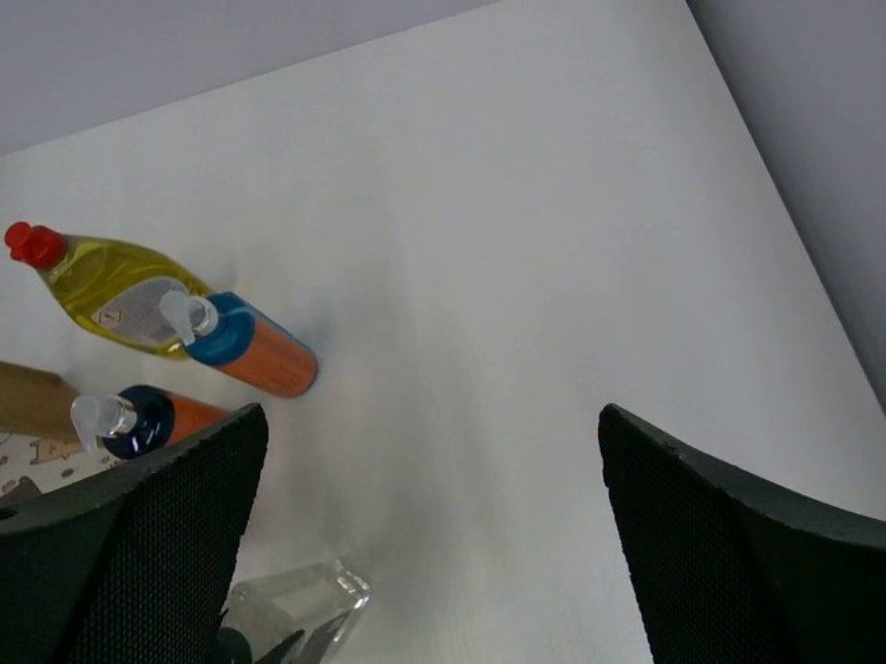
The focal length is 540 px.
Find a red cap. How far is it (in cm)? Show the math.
Position in the image: (35, 245)
Endpoints: (26, 263), (42, 226)
Size in pixels = sqrt((42 - 26)^2 + (263 - 226)^2) = 40 px
Actual size: about 2.8 cm
Depth = focal length * actual size / size in pixels = 540 * 2.8 / 40 = 37.8 cm
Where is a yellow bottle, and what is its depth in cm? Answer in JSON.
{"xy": [108, 284], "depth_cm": 42.7}
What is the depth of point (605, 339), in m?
0.480
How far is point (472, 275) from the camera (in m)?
0.521
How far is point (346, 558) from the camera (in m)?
0.462
